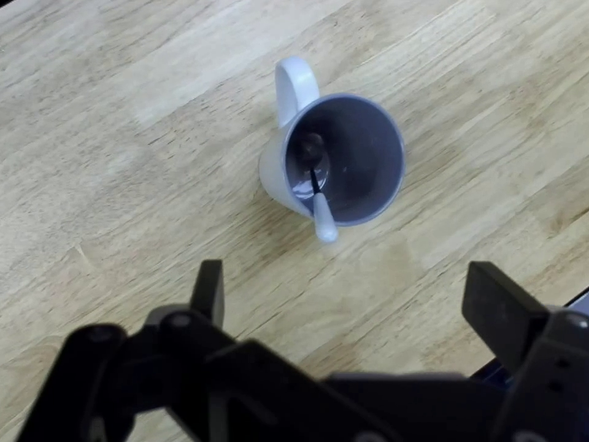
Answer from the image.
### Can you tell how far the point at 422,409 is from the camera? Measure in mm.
The depth is 89 millimeters.

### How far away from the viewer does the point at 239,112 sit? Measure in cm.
Depth: 39.7 centimeters.

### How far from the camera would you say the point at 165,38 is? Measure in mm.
Depth: 377 millimeters.

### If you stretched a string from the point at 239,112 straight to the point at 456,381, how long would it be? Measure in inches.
roughly 13.2 inches

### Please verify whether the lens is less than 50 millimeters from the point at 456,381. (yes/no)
no

